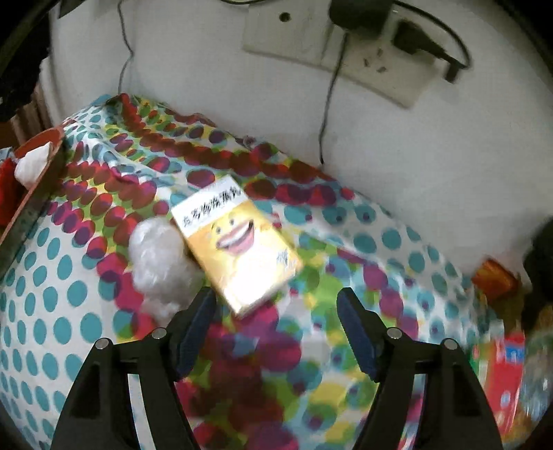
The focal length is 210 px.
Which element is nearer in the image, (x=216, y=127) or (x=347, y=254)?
(x=347, y=254)

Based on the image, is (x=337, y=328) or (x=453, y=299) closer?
(x=337, y=328)

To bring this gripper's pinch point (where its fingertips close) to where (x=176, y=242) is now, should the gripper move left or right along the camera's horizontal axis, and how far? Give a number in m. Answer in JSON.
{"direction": "left", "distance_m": 0.061}

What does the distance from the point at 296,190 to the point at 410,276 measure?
143 mm

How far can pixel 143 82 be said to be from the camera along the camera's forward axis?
23.9 centimetres

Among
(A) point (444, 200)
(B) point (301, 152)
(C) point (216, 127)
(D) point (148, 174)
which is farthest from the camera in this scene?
(C) point (216, 127)

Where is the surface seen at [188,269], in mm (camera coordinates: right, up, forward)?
(-52, -20, 117)

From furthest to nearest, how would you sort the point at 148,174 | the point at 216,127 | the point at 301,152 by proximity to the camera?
the point at 216,127, the point at 301,152, the point at 148,174

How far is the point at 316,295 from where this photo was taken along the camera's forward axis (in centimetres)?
15.3

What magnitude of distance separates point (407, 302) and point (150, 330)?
8.25 inches

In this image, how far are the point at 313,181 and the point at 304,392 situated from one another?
0.191 metres

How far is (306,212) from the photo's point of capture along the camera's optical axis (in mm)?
193

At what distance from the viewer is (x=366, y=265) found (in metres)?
0.173

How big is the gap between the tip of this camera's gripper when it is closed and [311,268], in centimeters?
4.3

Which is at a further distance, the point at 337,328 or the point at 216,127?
the point at 216,127

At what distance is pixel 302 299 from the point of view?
150 mm

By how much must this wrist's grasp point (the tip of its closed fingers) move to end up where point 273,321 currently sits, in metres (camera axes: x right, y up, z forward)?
(-0.003, -0.023, 0.008)

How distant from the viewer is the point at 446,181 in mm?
150

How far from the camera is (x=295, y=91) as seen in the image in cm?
17.1

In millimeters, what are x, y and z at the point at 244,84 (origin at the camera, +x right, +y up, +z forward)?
(-35, 165, 189)

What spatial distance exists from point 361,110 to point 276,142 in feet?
0.345

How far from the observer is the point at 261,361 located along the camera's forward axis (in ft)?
0.397

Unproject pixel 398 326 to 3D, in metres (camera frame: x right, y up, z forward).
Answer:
(0.103, -0.077, 0.146)

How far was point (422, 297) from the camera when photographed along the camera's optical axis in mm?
164

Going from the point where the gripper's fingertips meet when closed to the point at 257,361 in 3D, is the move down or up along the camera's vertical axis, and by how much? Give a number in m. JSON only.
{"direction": "down", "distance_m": 0.046}

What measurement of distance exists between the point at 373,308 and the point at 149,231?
0.174m

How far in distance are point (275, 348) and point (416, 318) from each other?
0.130 m
